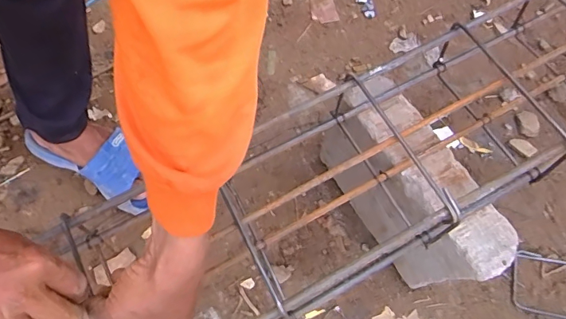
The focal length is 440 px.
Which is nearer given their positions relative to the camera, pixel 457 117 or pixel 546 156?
pixel 546 156

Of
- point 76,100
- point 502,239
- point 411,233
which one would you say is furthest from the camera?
point 76,100

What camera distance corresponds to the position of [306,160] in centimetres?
76.0

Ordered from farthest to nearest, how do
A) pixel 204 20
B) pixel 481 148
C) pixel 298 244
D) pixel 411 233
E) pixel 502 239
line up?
pixel 481 148
pixel 298 244
pixel 502 239
pixel 411 233
pixel 204 20

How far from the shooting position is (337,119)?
22.20 inches

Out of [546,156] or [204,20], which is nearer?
[204,20]

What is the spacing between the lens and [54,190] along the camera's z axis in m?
0.703

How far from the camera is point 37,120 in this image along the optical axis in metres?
0.632

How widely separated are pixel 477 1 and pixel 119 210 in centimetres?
81.9

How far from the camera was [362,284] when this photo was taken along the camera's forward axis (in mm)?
671

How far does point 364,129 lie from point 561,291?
15.96 inches

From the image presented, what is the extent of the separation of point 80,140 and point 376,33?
597mm

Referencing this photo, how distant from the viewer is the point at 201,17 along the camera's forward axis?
22.7cm

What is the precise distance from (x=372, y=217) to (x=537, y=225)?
0.908ft

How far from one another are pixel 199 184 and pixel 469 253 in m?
0.349

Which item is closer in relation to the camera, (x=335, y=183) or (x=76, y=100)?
(x=76, y=100)

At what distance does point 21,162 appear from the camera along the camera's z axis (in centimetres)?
72.0

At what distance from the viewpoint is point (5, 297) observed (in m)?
0.287

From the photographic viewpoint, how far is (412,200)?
1.788 feet

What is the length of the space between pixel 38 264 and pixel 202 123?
0.163 metres

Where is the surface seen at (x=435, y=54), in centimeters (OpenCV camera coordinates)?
(29.0, -19.9, 86.3)

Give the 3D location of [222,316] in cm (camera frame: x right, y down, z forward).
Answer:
(-8.7, 22.4, 62.8)

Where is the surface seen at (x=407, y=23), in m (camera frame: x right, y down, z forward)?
(0.251, -0.275, 0.918)
